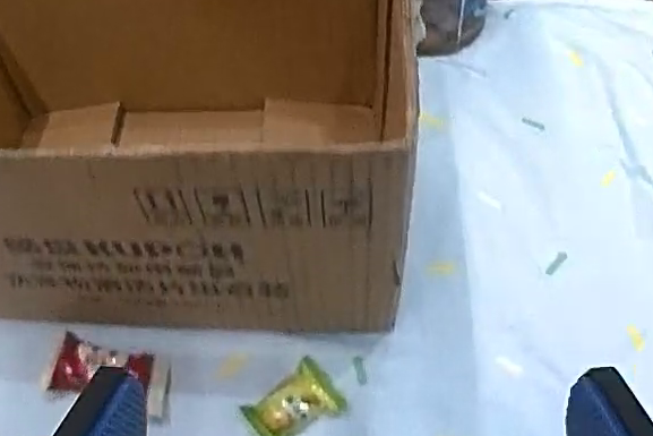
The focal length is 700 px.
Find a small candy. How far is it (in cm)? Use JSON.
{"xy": [304, 393], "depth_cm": 30.9}
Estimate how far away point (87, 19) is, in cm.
35.0
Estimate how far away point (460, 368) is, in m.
0.327
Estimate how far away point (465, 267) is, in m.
0.358
